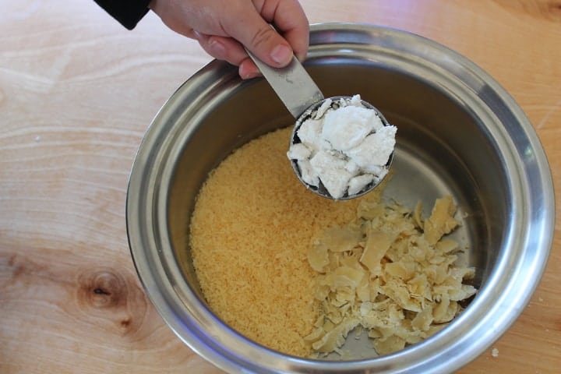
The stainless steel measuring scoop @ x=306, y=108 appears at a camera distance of 43.6 centimeters.
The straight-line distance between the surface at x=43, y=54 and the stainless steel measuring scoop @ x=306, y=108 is 20.8 centimeters.
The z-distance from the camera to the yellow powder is 46.0 centimeters.
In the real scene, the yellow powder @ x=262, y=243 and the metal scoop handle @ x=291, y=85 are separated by 10.1 centimeters, point to point.
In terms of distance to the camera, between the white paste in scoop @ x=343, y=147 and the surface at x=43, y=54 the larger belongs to the surface at x=43, y=54.
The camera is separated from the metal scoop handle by 43.5 centimeters.
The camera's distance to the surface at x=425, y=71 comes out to 44.9 centimeters.
